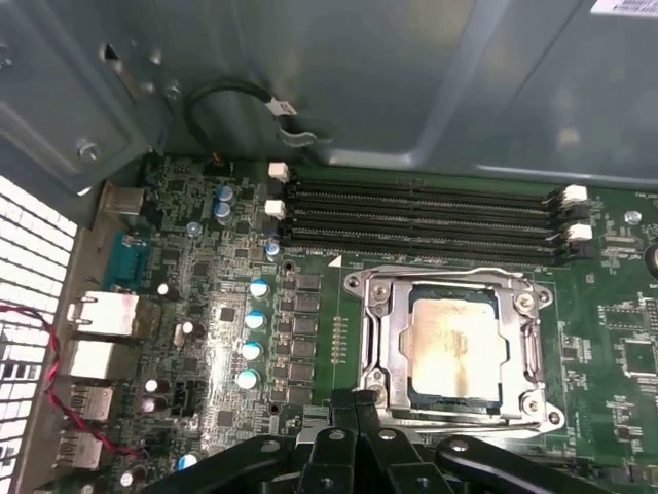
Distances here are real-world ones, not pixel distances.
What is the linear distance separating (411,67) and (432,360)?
4.83 inches

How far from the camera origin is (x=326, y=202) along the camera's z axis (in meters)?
0.209

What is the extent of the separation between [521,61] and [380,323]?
0.391 feet

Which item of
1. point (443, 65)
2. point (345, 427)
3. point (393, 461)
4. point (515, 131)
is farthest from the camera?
point (515, 131)

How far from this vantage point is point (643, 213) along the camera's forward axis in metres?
0.215

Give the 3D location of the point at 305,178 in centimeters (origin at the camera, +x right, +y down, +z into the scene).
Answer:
(-1.1, -3.8, 21.1)

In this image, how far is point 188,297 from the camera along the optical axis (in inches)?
7.70

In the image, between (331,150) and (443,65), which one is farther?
(331,150)

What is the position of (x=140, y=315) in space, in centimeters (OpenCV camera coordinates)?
(-7.8, 2.7, 17.0)

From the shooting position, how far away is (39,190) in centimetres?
14.2

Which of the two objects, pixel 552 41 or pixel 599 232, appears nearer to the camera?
pixel 552 41

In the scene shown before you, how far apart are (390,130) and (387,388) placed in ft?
0.391

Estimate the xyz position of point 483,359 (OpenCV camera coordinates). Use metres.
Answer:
(0.071, 0.049, 0.183)

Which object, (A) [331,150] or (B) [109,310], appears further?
(A) [331,150]

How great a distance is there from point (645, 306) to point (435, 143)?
0.132 meters

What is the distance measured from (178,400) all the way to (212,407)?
1.6cm

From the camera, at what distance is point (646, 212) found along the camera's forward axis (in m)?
0.215

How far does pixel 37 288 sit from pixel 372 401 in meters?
0.126

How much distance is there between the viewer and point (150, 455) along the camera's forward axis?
161 millimetres

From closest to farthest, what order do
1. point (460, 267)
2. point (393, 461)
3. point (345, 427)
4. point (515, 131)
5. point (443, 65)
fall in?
1. point (393, 461)
2. point (345, 427)
3. point (443, 65)
4. point (515, 131)
5. point (460, 267)

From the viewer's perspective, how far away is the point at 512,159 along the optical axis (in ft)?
0.668

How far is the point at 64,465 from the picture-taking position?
0.159m

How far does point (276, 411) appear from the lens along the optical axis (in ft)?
0.595
